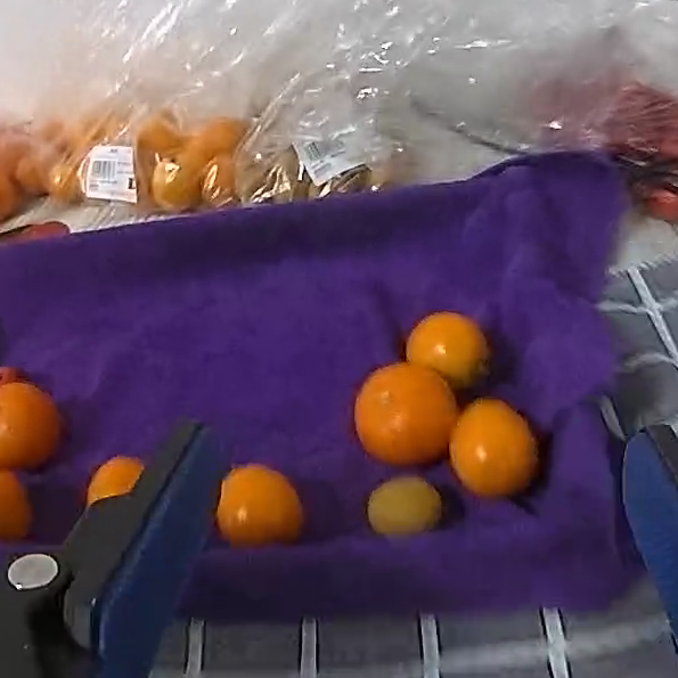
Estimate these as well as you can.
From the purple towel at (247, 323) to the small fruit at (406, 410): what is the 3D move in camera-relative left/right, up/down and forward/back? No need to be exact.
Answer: Right by 8cm, then down by 2cm, then back by 9cm
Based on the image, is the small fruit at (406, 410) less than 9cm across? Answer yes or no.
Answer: Yes
